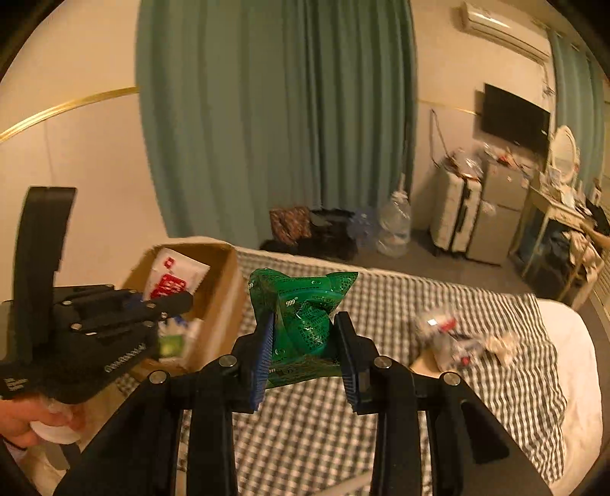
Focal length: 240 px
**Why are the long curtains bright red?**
they're blue-green, not red

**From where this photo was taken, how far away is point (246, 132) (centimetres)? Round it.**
The camera sees point (246, 132) at a depth of 111 centimetres.

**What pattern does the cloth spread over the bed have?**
black and white checks

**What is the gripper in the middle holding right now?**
It is holding a shiny green plastic packet.

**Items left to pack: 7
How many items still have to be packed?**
There are 7 items left to pack.

